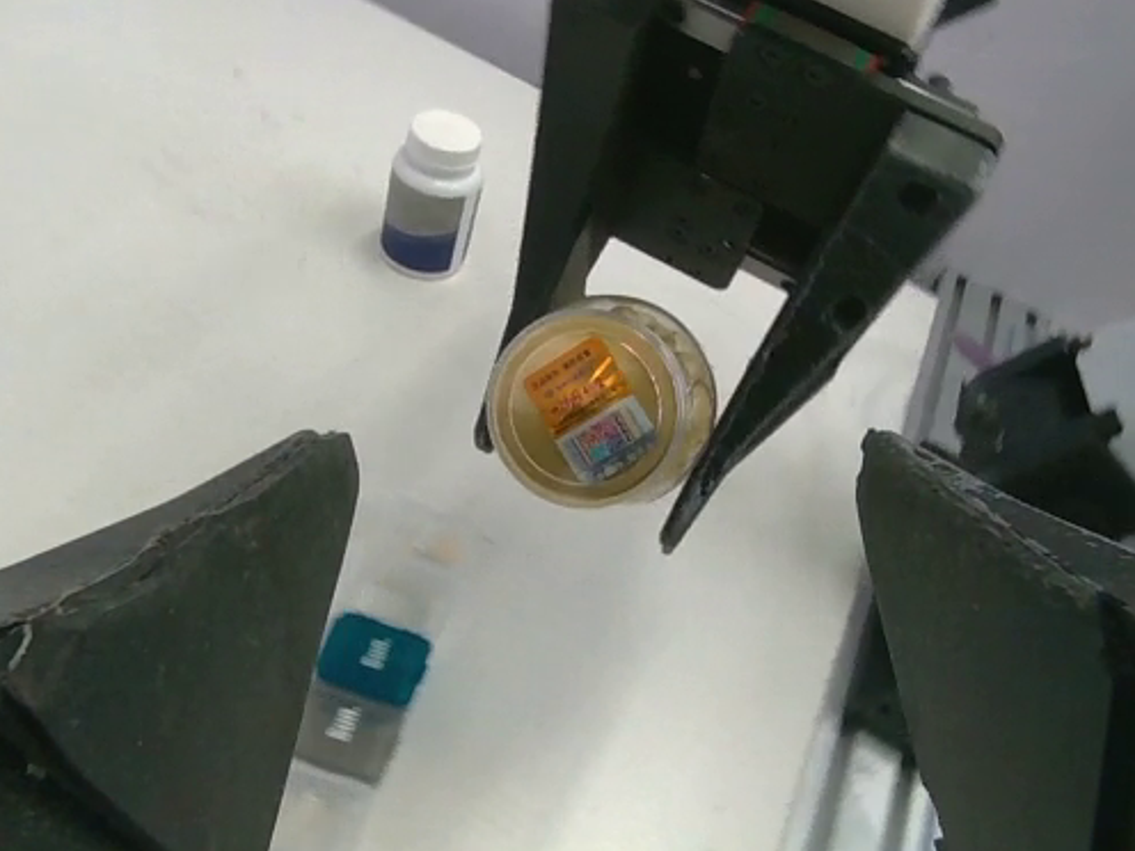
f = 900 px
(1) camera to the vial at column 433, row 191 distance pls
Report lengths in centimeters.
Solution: 47.4
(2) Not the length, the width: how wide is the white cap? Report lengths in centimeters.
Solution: 3.8
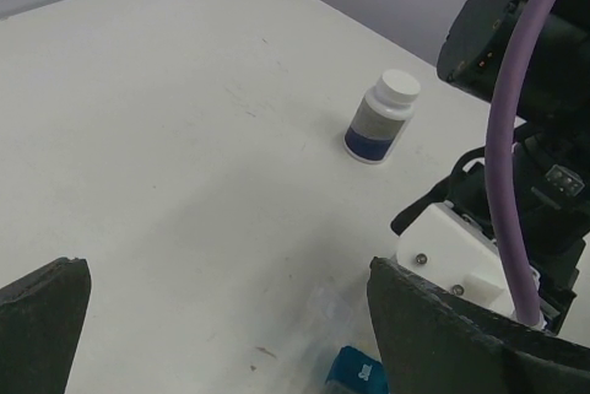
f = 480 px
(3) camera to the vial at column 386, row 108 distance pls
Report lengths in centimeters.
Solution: 44.9
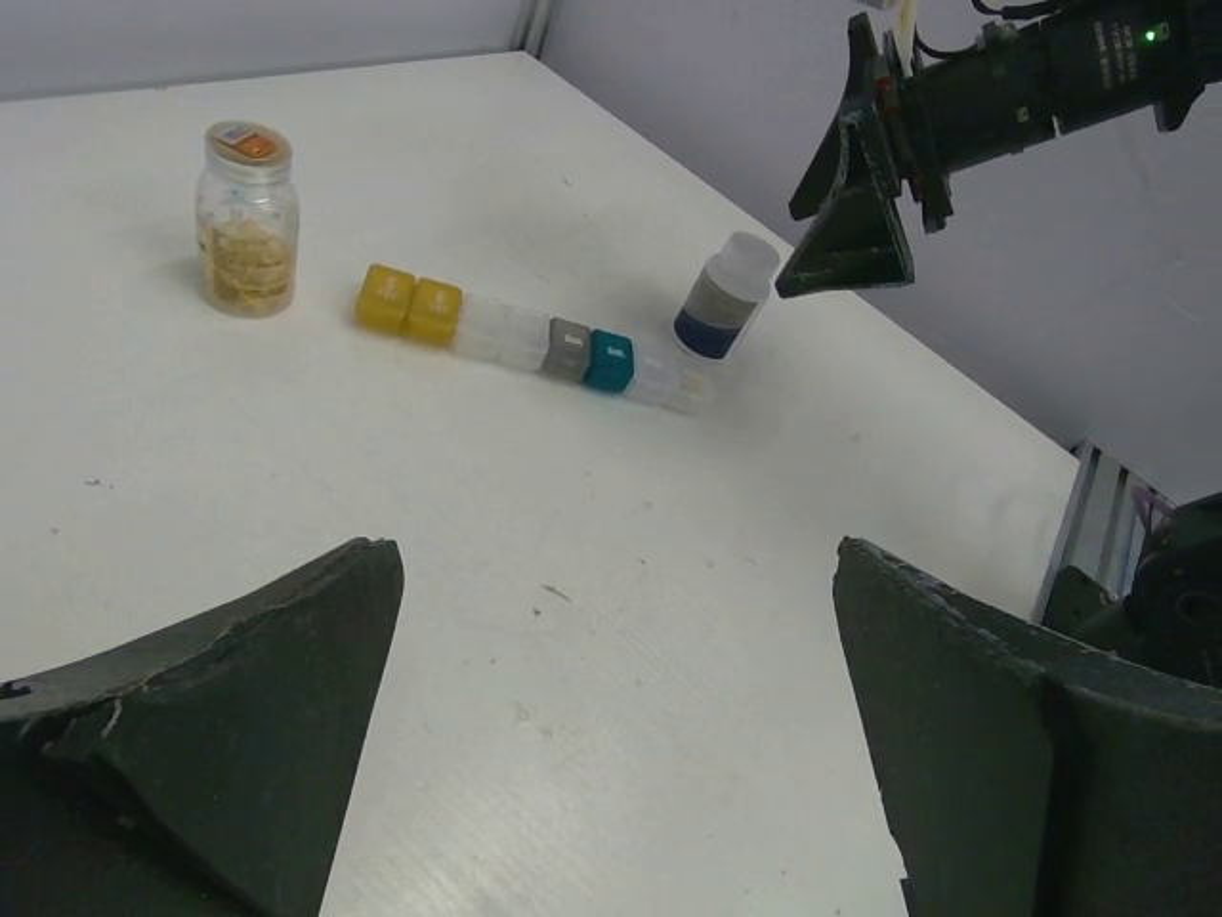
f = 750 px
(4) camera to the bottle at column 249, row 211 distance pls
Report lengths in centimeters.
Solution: 38.1
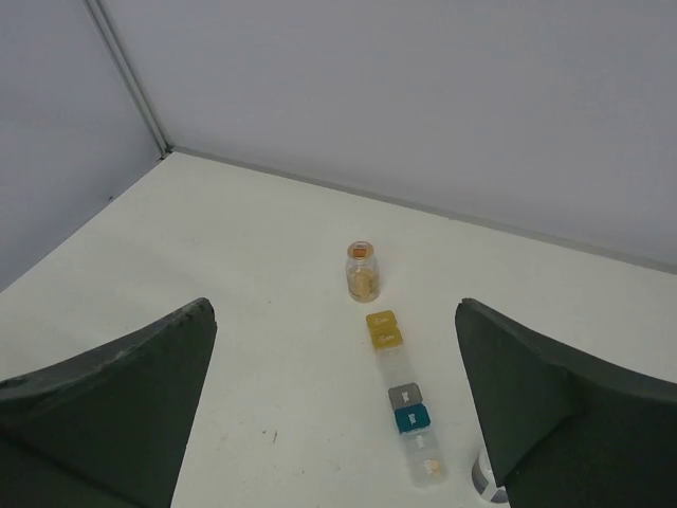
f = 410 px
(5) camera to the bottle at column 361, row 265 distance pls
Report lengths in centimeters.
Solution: 59.0
